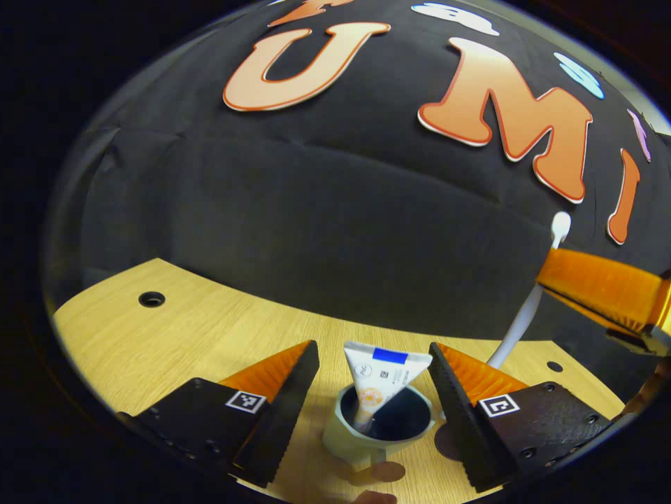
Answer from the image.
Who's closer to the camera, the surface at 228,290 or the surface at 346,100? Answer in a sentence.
Of the surface at 228,290 and the surface at 346,100, nearest the camera position is the surface at 346,100.
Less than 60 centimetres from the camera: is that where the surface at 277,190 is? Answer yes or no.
yes
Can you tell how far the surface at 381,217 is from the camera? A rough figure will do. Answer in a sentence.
The surface at 381,217 appears at a camera distance of 35 centimetres.
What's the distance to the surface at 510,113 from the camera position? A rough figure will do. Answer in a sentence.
The surface at 510,113 sits 23 centimetres from the camera.
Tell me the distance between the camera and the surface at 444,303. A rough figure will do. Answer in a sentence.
The z-distance from the camera to the surface at 444,303 is 39 centimetres.
